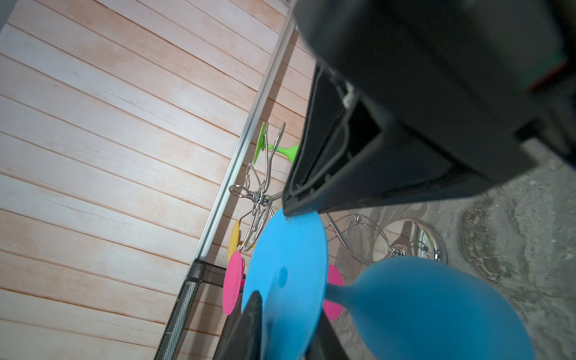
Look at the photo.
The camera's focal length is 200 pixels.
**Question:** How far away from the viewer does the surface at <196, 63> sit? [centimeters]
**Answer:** Looks like 55.4 centimeters.

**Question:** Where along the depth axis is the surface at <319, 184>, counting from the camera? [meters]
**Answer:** The camera is 0.082 meters from the surface at <319, 184>.

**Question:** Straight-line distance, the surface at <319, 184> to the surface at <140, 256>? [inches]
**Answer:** 22.7 inches or so.

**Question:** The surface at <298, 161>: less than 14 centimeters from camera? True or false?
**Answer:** true

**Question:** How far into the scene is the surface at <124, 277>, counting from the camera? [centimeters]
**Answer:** About 48.6 centimeters.

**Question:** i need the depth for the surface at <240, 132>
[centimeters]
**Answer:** Maybe 58.2 centimeters.

